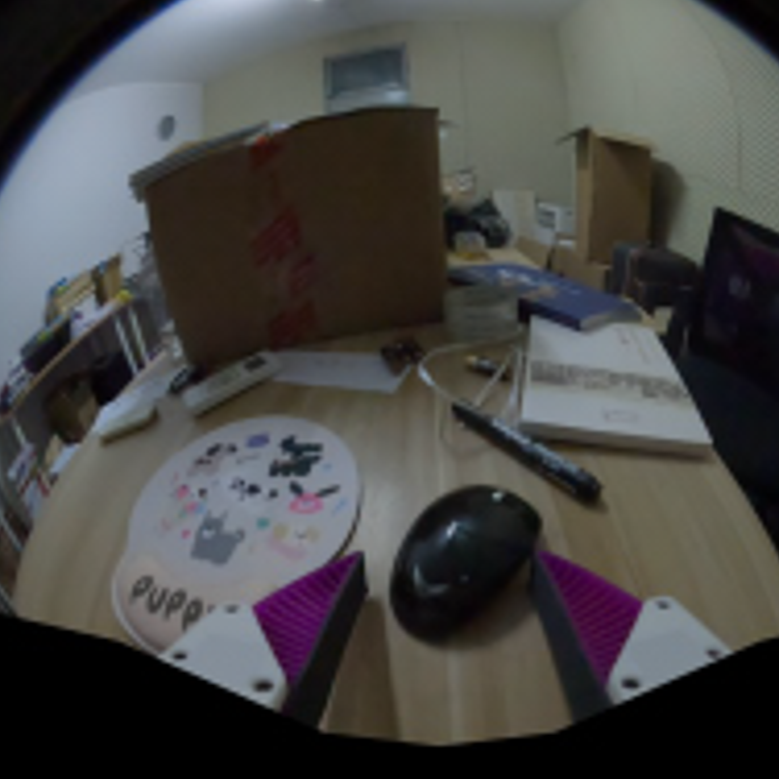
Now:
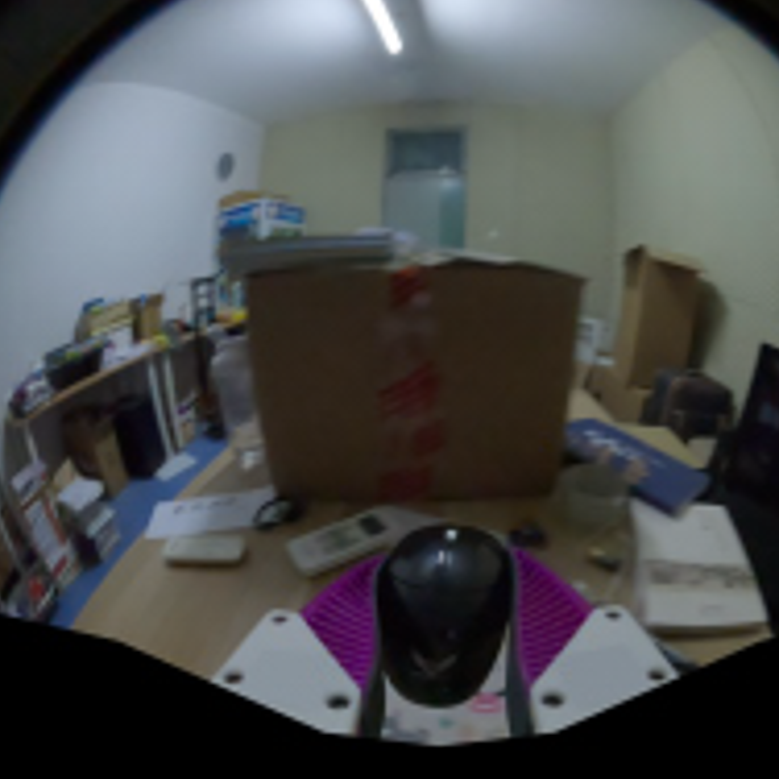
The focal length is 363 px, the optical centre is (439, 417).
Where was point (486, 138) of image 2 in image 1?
[427, 51]
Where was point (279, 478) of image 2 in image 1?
[189, 350]
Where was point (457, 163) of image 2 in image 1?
[400, 77]
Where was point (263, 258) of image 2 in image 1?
[159, 173]
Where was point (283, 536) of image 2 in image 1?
[185, 390]
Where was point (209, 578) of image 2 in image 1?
[127, 441]
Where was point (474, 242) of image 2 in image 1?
hidden
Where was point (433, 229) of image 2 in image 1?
hidden
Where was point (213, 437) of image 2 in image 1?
hidden
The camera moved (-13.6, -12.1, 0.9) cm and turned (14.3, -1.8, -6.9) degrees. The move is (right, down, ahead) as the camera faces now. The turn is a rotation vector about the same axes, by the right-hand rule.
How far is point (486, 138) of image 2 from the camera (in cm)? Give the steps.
Match in image 1: (427, 51)
Lens distortion: too large to triangulate
Depth by eye ≈ 296.3 cm
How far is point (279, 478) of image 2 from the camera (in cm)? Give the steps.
Match in image 1: (189, 350)
Lens distortion: too large to triangulate
Depth by eye ≈ 46.9 cm
